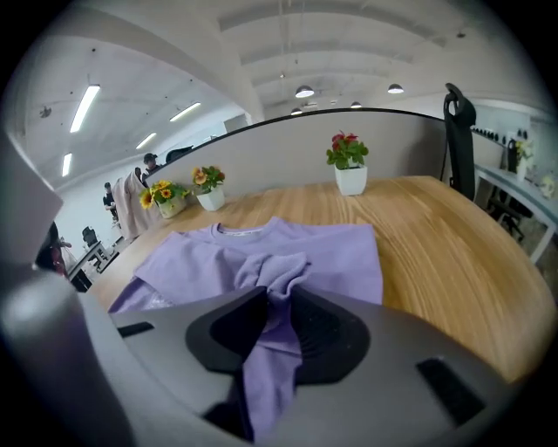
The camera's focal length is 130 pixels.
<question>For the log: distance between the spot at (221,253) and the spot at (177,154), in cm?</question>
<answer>about 140.0 centimetres</answer>
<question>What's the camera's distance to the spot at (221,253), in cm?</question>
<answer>about 18.8 centimetres</answer>
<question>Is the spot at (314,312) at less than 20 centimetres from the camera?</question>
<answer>yep</answer>
